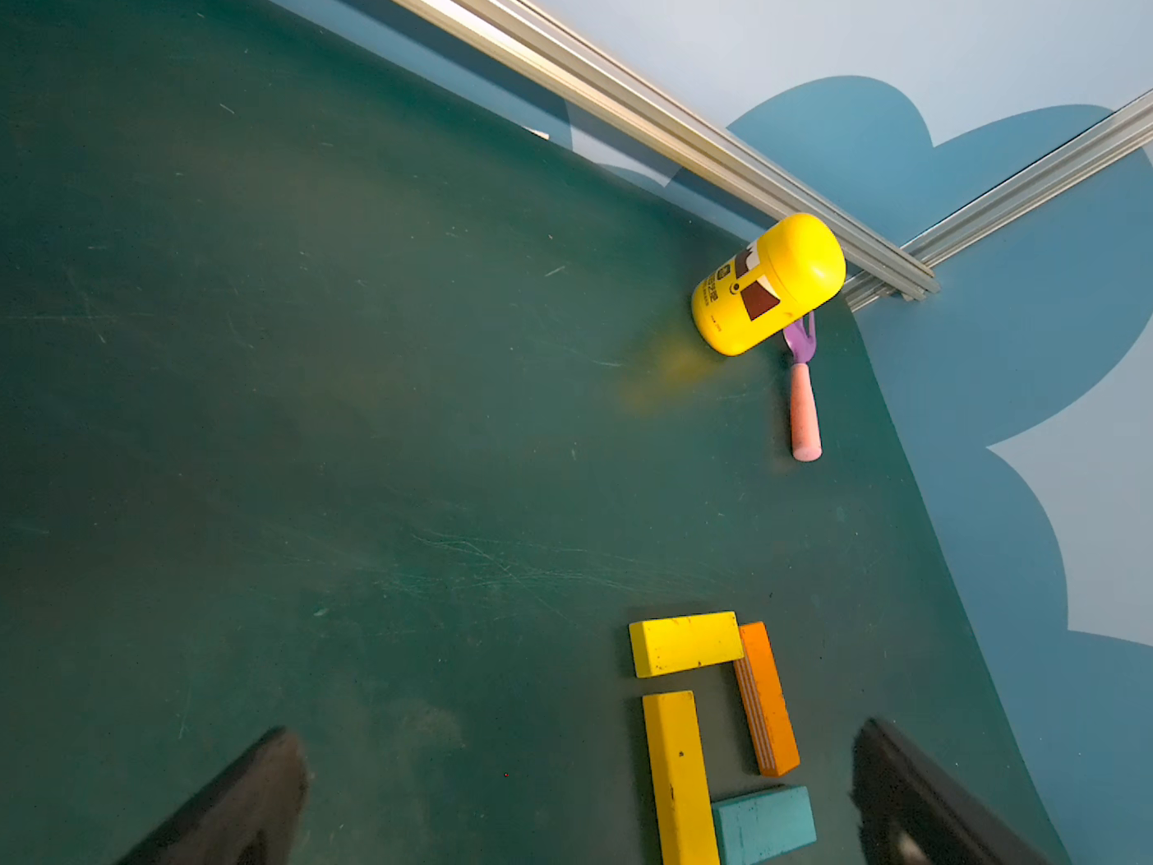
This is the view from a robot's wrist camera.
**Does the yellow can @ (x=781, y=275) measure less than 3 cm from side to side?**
No.

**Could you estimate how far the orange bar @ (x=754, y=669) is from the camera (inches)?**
14.2 in.

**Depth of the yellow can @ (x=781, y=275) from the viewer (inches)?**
16.6 in.

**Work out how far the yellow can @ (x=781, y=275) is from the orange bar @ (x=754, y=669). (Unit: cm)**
26.4 cm.

